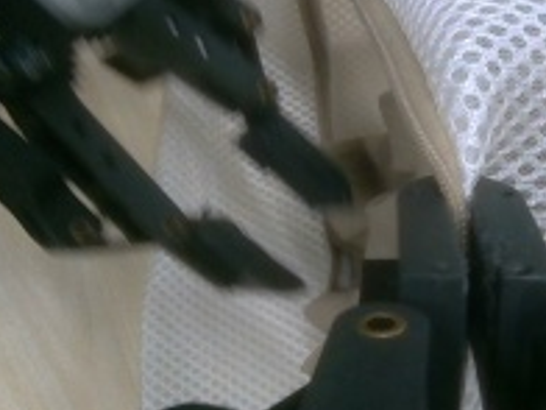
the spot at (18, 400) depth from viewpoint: 25.2 cm
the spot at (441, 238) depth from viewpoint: 8.5 cm
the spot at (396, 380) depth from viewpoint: 6.0 cm
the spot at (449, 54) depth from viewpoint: 11.0 cm
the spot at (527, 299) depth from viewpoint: 7.2 cm
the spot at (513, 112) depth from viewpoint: 11.0 cm
